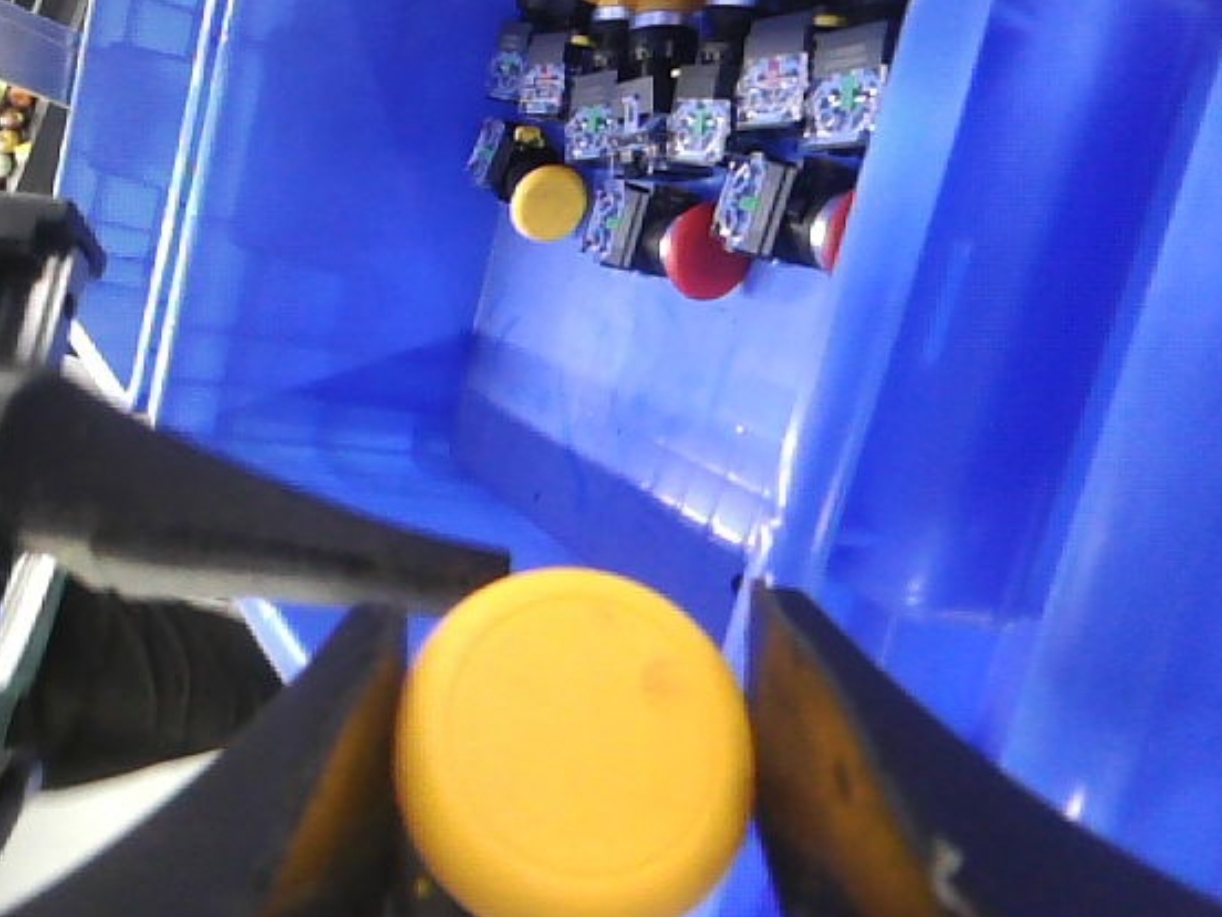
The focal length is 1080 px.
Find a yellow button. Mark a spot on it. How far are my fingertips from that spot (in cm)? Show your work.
Where the fingertips would meet: at (579, 678), depth ≈ 11.7 cm
Yellow button: at (576, 743), depth ≈ 10.7 cm
Ahead = object depth − fingertip depth = 10.7 − 11.7 = -1.0 cm
Right of the fingertips ≈ 0.0 cm
Down from the fingertips ≈ 0.4 cm
Distance = √(ahead² + right² + down²) = √((-1.0)² + 0.0² + 0.4²) = 1.1 cm
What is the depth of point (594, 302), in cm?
48.2
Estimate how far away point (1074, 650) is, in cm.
14.0
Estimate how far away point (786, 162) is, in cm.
36.4
